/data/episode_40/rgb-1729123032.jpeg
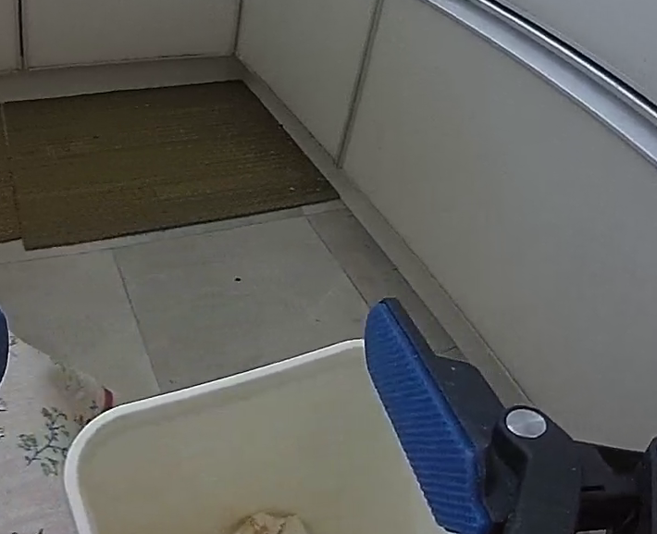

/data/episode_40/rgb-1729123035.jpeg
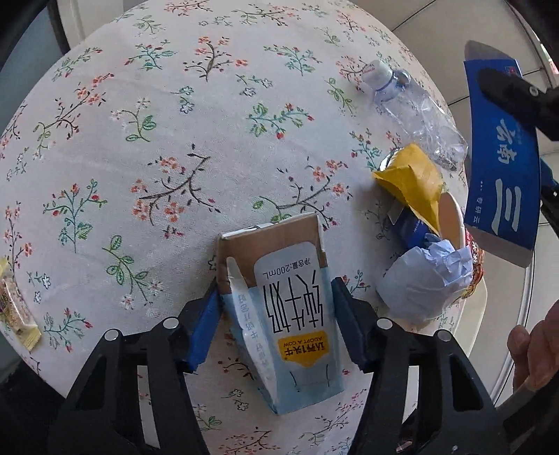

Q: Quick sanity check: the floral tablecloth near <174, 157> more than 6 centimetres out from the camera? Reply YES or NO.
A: YES
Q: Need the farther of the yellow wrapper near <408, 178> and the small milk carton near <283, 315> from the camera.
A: It's the yellow wrapper.
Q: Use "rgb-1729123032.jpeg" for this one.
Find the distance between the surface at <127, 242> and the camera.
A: It's 72.7 centimetres away.
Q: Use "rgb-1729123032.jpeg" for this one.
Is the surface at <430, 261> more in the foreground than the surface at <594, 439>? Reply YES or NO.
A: NO
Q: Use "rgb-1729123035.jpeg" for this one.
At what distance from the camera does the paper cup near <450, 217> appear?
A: About 15.8 centimetres from the camera.
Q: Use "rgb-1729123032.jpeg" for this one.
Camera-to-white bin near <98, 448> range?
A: Maybe 27.2 centimetres.
